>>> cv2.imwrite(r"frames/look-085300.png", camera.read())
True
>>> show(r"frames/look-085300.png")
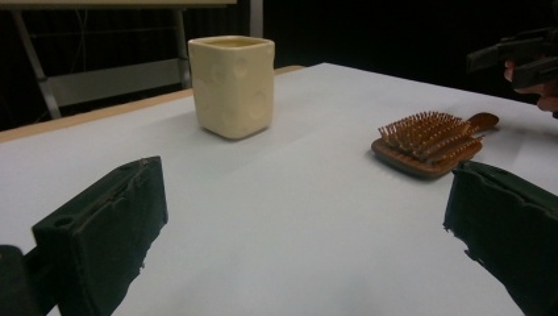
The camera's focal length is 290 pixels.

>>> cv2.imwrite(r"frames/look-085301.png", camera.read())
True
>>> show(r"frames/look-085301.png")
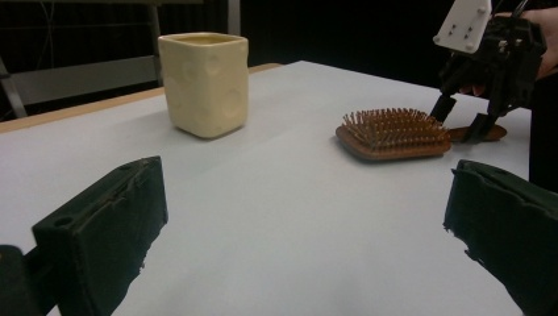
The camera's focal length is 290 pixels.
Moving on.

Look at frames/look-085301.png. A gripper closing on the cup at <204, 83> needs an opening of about 9.9 cm.
